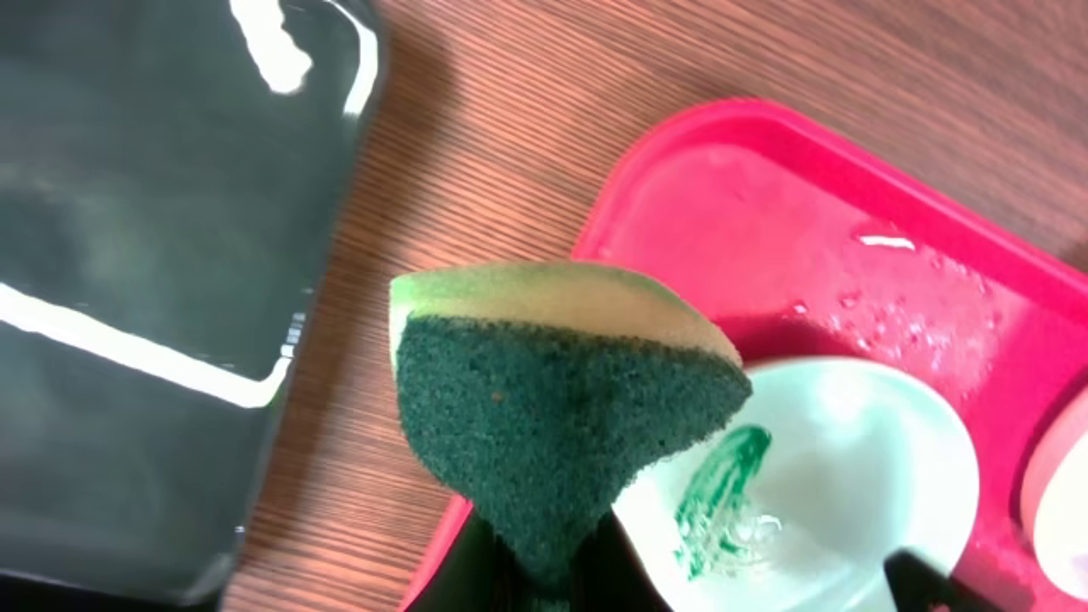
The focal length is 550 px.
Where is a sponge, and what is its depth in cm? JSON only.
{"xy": [568, 374], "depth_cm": 6.6}
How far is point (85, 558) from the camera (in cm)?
22.4
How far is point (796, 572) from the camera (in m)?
0.272
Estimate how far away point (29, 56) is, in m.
0.165
